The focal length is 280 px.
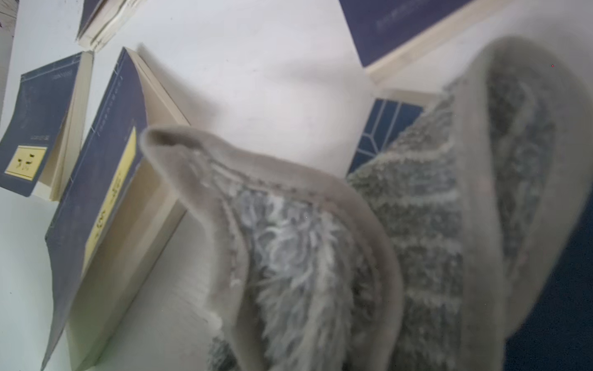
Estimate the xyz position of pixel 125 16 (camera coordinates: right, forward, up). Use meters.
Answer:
(-0.136, 0.219, 0.124)

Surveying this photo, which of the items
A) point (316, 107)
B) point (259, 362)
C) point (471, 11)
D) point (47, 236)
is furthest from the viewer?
point (47, 236)

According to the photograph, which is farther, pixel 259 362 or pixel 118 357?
pixel 118 357

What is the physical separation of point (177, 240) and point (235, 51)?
0.099m

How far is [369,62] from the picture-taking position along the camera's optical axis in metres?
0.104

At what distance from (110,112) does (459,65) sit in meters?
0.215

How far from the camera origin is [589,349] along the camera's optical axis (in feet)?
0.223

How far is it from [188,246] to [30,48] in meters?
0.416

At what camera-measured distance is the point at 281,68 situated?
12.7 centimetres

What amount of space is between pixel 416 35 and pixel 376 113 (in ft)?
0.086

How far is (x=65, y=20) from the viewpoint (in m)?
0.302

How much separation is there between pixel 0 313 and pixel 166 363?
13.29 inches

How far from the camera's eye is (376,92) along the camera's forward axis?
10.3cm

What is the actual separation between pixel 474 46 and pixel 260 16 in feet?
0.312

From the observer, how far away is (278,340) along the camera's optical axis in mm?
63

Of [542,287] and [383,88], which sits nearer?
[542,287]

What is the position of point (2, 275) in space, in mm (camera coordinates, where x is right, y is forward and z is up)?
(-361, 330, -104)

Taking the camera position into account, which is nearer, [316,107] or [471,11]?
[471,11]

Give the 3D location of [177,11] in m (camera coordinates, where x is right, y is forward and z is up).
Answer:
(-0.076, 0.179, 0.104)

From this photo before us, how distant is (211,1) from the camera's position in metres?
0.161

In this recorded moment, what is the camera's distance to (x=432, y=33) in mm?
94

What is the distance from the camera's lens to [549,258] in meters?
0.073

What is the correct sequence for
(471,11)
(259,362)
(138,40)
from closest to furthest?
(259,362)
(471,11)
(138,40)
